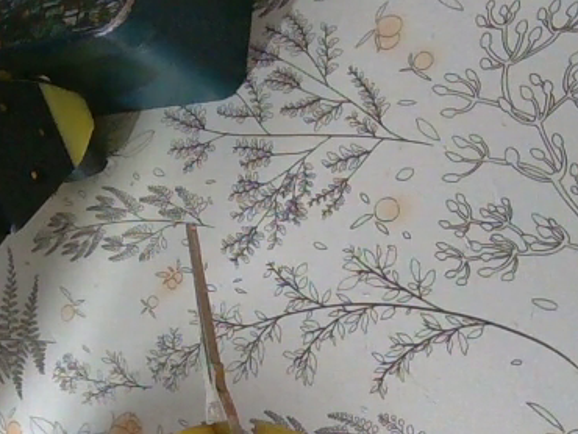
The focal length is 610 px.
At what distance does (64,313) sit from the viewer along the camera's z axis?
28.3 cm

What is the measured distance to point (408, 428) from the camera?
203 millimetres

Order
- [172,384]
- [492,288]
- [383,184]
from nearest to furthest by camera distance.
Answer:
1. [492,288]
2. [383,184]
3. [172,384]

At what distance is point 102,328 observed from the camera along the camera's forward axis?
0.271m

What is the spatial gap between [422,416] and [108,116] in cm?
19.6

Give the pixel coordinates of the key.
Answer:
(205, 319)

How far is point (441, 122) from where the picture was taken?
217mm

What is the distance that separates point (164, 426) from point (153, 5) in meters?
0.164

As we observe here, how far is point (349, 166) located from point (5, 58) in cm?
13.4

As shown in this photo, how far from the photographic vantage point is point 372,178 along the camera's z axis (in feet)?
0.738

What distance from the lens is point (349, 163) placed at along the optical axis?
9.07 inches

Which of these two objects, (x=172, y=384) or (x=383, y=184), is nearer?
(x=383, y=184)

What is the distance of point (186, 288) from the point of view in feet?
0.830

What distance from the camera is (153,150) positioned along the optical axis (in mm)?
275

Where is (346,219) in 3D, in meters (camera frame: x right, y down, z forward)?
(0.020, 0.001, 0.227)

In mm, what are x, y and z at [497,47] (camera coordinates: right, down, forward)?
(70, -57, 214)

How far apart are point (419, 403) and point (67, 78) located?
177 millimetres
